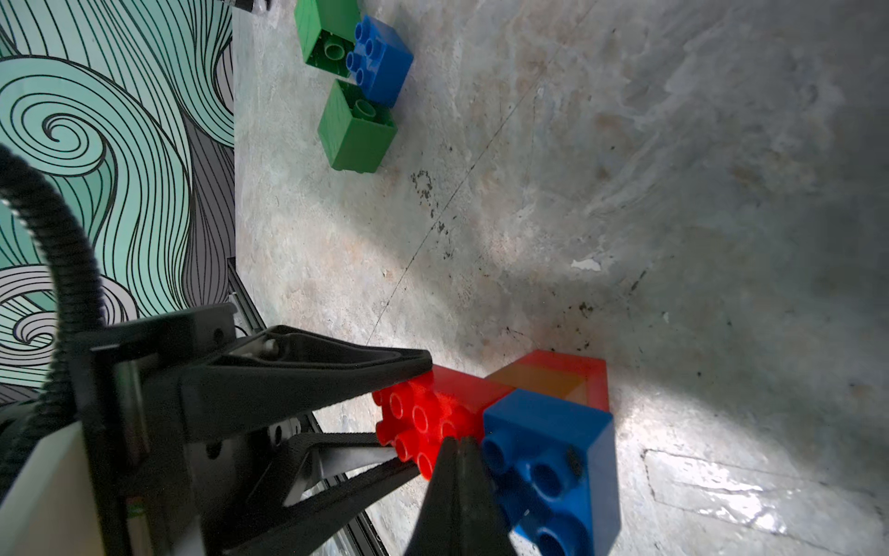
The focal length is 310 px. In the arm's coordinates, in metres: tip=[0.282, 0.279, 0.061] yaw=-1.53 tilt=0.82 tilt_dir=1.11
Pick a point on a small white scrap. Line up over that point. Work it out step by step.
Small white scrap: pixel (588, 265)
Spot straight below the gripper: (551, 384)
Error right in the image ≈ 0.014 m
Error up in the image ≈ 0.050 m
Image right, in the arm's axes = (cos(yaw), sin(yaw)) = (cos(-1.53), sin(-1.53)) = (0.041, -0.999)
Image up, in the arm's axes = (-sin(yaw), cos(yaw)) = (0.999, 0.041)
Move = error right × image right + error up × image up = 0.014 × (0.041, -0.999) + 0.050 × (0.999, 0.041) = (0.051, -0.012) m
New position = tip + move = (0.282, 0.279) + (0.051, -0.012) = (0.333, 0.267) m
Distance to move = √(0.051² + (-0.012)²) = 0.052 m
Lined up before the move (within 0.02 m)? 0.052 ≥ 0.02, so no
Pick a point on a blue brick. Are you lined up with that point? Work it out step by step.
Blue brick: pixel (381, 59)
Spot straight below the gripper: (551, 384)
Error right in the image ≈ -0.098 m
Error up in the image ≈ 0.154 m
Image right, in the arm's axes = (cos(yaw), sin(yaw)) = (cos(-1.53), sin(-1.53)) = (0.041, -0.999)
Image up, in the arm's axes = (-sin(yaw), cos(yaw)) = (0.999, 0.041)
Move = error right × image right + error up × image up = -0.098 × (0.041, -0.999) + 0.154 × (0.999, 0.041) = (0.150, 0.104) m
New position = tip + move = (0.282, 0.279) + (0.150, 0.104) = (0.432, 0.383) m
Distance to move = √(0.150² + 0.104²) = 0.183 m
Lined up (within 0.02 m)? 0.183 ≥ 0.02, so no
